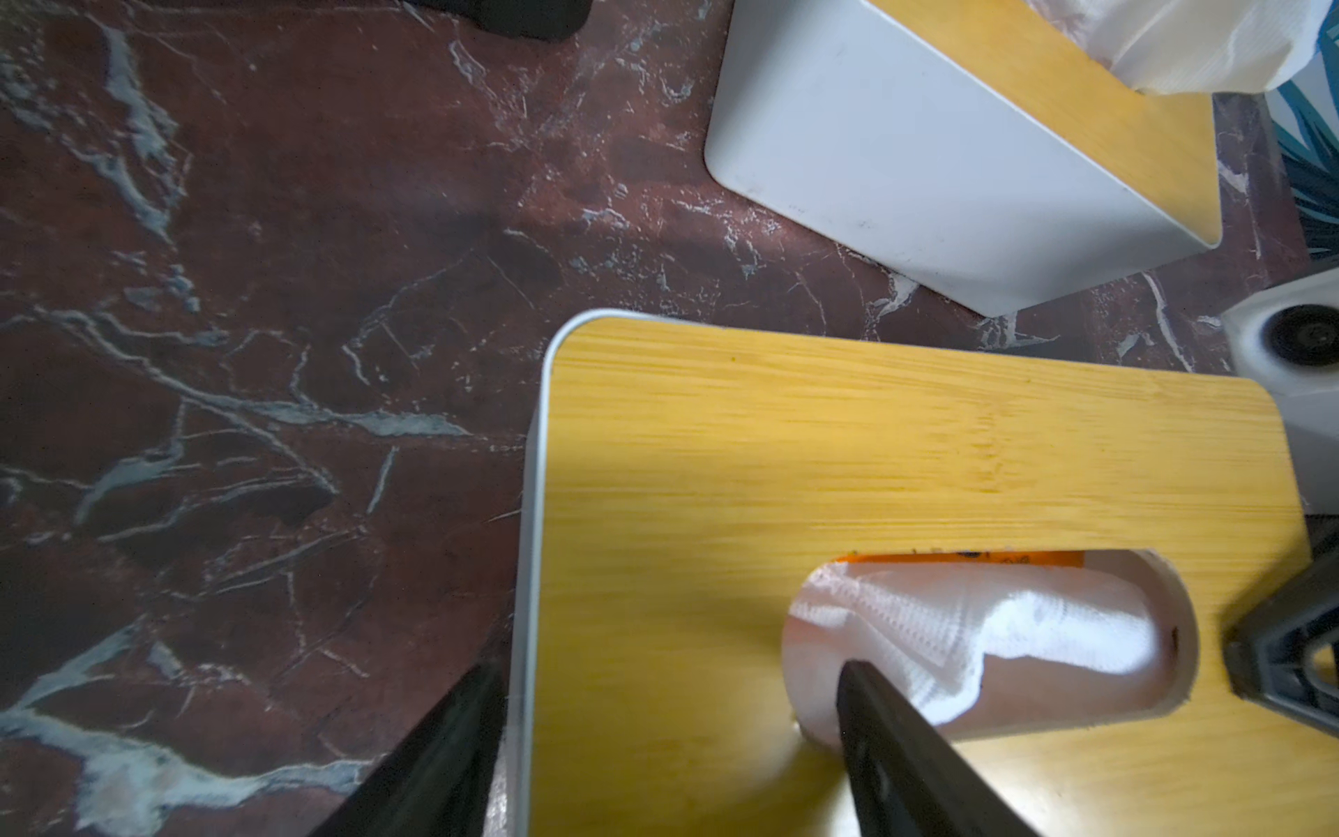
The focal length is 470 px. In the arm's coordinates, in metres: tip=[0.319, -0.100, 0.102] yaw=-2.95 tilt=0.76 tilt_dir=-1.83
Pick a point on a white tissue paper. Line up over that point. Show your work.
White tissue paper: pixel (923, 620)
Going straight down, the gripper lands at: (669, 682)
Gap right in the picture ≈ 0.054 m
Gap up in the picture ≈ 0.010 m
Picture right, in the arm's axes = (cos(yaw), sin(yaw)) = (cos(-2.95), sin(-2.95)) = (-0.982, -0.190)
Picture up, in the arm's axes = (-sin(yaw), cos(yaw)) = (0.190, -0.982)
Move = gap right × picture right + gap up × picture up = 0.054 × (-0.982, -0.190) + 0.010 × (0.190, -0.982) = (-0.051, -0.020) m
Target = tip + move = (0.319, -0.100) + (-0.051, -0.020) = (0.268, -0.120) m
Length of the move = √((-0.051)² + (-0.020)²) = 0.055 m
Lined up before the move (within 0.02 m)? 0.055 ≥ 0.02, so no
